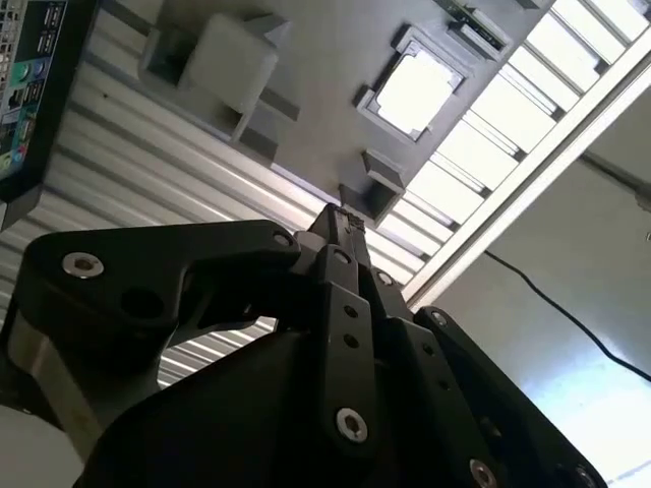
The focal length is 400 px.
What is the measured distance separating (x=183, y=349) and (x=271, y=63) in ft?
1.181

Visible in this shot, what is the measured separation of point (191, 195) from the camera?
13.49 inches

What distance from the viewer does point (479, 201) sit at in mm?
350

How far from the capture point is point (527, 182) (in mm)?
341

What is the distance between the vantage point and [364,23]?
27.0 cm

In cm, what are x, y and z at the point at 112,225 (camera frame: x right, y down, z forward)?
(-18.9, -1.6, 35.6)

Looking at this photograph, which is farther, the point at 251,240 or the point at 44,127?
the point at 44,127

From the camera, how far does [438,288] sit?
39.6cm

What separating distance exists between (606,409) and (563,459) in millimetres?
2177

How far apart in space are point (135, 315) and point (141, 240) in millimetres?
19

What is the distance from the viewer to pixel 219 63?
155 mm

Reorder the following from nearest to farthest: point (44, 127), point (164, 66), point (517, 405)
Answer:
point (517, 405), point (164, 66), point (44, 127)

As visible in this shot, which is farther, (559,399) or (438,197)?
(559,399)

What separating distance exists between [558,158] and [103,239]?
0.349 m

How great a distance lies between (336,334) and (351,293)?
2.0cm

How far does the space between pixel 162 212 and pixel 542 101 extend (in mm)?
323

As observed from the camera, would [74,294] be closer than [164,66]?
Yes

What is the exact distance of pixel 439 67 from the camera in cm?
27.4

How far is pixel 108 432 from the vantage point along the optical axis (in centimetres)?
5.4

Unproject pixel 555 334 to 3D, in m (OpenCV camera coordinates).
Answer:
(0.865, 0.343, 1.493)

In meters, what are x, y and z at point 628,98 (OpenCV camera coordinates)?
(0.231, -0.111, 0.304)

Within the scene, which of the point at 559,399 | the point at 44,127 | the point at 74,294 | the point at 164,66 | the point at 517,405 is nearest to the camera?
the point at 74,294

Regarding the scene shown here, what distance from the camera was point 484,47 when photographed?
0.257 m
